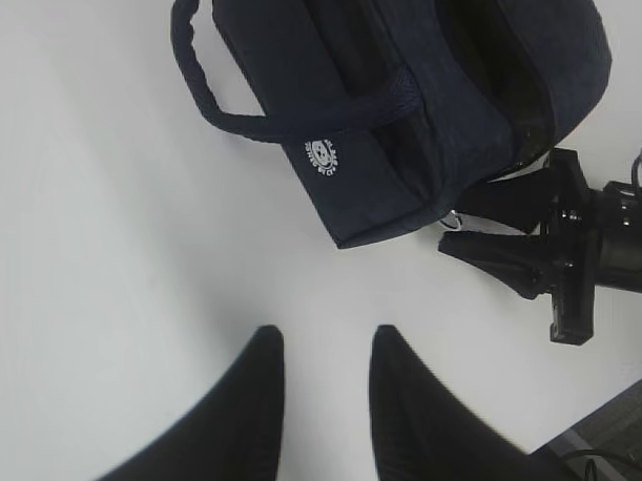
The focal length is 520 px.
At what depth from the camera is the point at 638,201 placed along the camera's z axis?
0.966 feet

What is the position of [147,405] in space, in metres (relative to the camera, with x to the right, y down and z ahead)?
(-0.125, 0.119, 0.377)

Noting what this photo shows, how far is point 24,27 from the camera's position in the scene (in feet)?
1.254

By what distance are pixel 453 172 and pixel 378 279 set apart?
0.180 m

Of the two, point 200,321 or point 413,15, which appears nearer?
point 413,15

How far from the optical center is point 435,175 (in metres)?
0.255

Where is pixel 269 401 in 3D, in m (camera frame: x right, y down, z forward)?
(-0.009, 0.030, 0.096)

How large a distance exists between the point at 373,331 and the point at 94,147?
0.256 metres

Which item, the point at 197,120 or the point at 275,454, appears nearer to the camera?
the point at 275,454

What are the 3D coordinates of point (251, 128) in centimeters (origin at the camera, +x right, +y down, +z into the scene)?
(-3.5, -5.6, 25.7)

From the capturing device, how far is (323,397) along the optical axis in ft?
1.318

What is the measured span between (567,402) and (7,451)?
428 mm

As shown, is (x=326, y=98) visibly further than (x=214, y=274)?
No

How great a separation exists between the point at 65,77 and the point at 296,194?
19.3 centimetres

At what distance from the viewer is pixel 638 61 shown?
48.2 cm

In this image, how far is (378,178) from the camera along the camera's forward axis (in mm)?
308

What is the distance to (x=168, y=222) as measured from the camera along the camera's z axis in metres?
0.391

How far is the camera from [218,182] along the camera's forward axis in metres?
0.400

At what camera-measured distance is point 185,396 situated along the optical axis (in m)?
0.383

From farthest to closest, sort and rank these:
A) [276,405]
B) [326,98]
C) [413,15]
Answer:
[326,98] → [413,15] → [276,405]

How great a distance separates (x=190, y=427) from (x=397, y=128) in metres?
0.211

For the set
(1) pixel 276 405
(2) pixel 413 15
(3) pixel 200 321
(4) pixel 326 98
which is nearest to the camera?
(1) pixel 276 405

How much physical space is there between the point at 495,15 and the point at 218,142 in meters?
0.217
